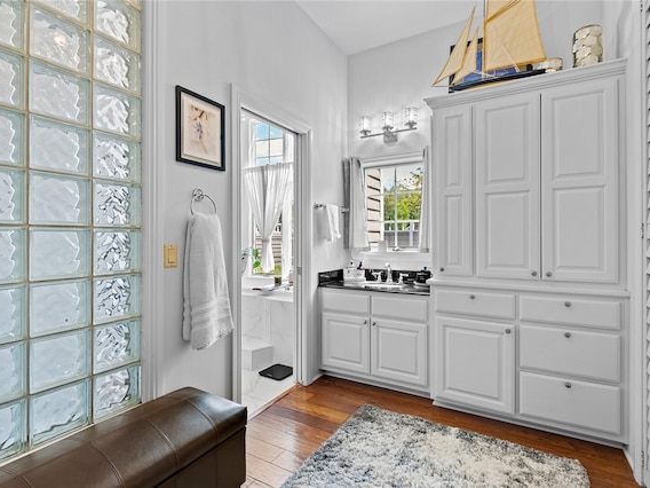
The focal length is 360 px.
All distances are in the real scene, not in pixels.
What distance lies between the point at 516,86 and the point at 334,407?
8.45 ft

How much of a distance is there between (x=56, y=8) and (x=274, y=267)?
299cm

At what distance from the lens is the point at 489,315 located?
2414 mm

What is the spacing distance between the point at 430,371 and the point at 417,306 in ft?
1.65

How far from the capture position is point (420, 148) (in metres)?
3.33

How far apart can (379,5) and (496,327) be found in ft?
8.78

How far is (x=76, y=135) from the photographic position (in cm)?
154

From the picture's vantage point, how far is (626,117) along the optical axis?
201 centimetres

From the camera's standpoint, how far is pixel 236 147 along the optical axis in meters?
2.29

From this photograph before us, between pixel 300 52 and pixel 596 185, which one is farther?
pixel 300 52

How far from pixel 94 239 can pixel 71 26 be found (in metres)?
0.90

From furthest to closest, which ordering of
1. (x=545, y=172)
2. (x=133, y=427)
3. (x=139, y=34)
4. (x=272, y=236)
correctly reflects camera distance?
1. (x=272, y=236)
2. (x=545, y=172)
3. (x=139, y=34)
4. (x=133, y=427)

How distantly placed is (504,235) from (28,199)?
2.56 m

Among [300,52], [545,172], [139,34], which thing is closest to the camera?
[139,34]

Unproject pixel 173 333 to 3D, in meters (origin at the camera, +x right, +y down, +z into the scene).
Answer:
(-0.80, 0.48, 1.91)

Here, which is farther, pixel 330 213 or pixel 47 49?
pixel 330 213

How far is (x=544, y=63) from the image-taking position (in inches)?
99.9

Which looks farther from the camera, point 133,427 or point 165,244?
point 165,244

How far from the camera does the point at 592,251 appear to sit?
212cm

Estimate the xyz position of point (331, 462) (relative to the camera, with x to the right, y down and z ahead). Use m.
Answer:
(0.04, 1.21, 1.97)

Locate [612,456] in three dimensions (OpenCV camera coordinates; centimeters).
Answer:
(167, 123, 200)

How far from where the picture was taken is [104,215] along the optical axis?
1.65 meters

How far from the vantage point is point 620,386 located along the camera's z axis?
6.69ft
